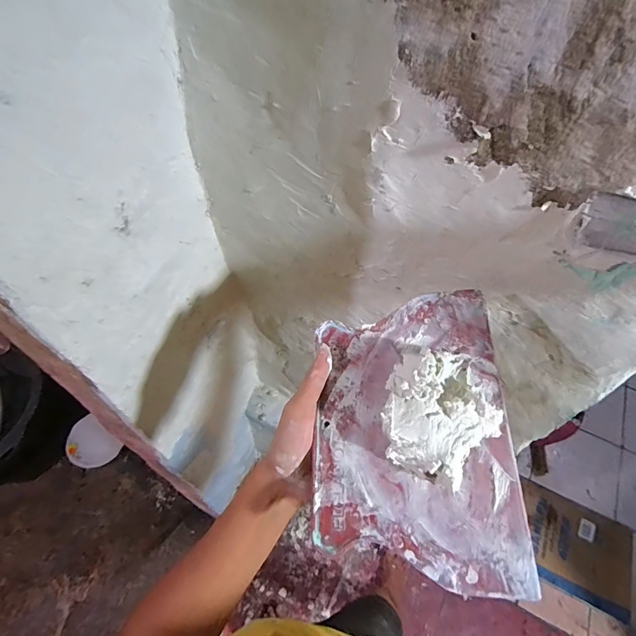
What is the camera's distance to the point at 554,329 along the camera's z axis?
37.0 cm

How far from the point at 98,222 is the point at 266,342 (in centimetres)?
42.0

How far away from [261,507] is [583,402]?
13.72 inches

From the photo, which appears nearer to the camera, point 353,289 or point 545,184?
point 545,184

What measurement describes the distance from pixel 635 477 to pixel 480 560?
1839 mm

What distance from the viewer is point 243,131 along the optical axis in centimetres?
36.6

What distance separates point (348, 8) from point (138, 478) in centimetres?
156.7

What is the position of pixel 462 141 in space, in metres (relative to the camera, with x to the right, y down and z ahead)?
(0.101, -0.123, 0.274)

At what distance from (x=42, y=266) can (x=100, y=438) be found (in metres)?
1.42

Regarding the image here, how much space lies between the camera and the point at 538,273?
330 mm

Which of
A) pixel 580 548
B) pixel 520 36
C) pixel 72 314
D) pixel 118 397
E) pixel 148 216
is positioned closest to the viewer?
pixel 520 36

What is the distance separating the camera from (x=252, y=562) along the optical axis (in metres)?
0.34

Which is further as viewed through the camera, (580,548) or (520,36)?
(580,548)

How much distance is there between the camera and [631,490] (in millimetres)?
1557

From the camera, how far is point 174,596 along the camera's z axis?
0.33 metres

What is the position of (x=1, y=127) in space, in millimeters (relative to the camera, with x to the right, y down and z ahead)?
(-192, -115, 237)

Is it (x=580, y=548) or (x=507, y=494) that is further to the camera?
(x=580, y=548)

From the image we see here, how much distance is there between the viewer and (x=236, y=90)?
1.116 feet

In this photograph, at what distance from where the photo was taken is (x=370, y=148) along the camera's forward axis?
0.31m

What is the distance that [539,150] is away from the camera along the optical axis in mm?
254

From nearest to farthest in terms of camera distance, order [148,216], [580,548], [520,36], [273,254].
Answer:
[520,36] → [148,216] → [273,254] → [580,548]

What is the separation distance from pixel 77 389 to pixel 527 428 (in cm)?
60.9

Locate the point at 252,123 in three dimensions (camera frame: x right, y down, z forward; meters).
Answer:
(-0.059, -0.178, 0.357)
